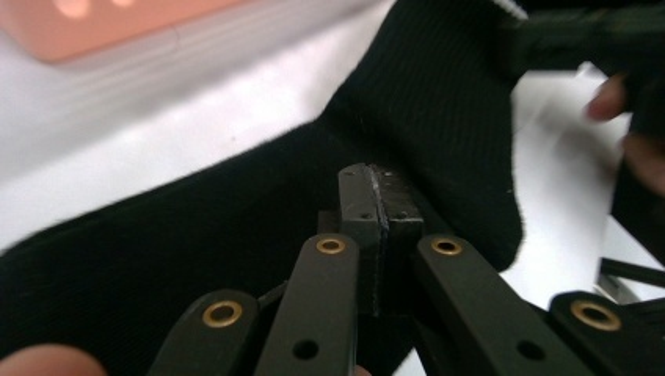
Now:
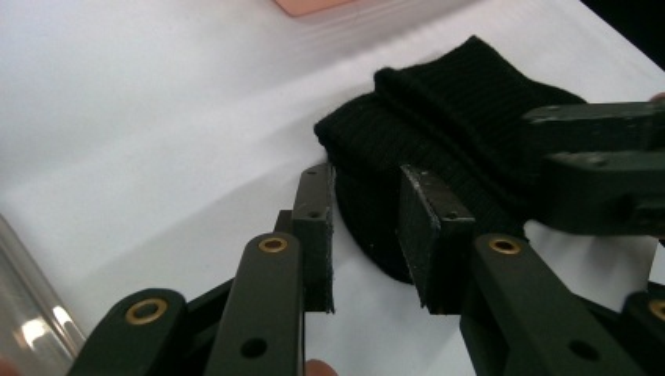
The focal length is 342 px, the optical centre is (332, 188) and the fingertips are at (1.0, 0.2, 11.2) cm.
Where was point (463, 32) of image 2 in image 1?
[347, 50]
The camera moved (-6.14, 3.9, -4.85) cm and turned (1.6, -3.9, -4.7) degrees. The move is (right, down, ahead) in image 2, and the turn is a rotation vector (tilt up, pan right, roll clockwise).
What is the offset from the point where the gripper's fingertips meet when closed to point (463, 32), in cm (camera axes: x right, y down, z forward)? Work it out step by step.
Same point in image 1: (347, 50)
Lens distortion: small
With the camera's turn undone = (347, 50) rotated by (-1.6, 3.9, 4.7) degrees = (381, 63)
Shift in x = 381 - 463 = -82 px
Pixels from centre = 381 - 332 = 49 px
Depth = (focal length * move right - pixels from centre * move ahead) / shift = (342 * (-6.14) - 49 * (-4.85)) / (-82) = (-2099.88 - (-237.65)) / (-82) = -1862.23 / (-82) = 22.7 cm
Right of the camera ≈ 8.8 cm
Down from the camera ≈ -10.5 cm
Offset = (right, down, depth) - fingertips = (8.8, -10.5, 22.7) - (1.0, 0.2, 11.2) = (7.8, -10.7, 11.5) cm
Between the fingers? no
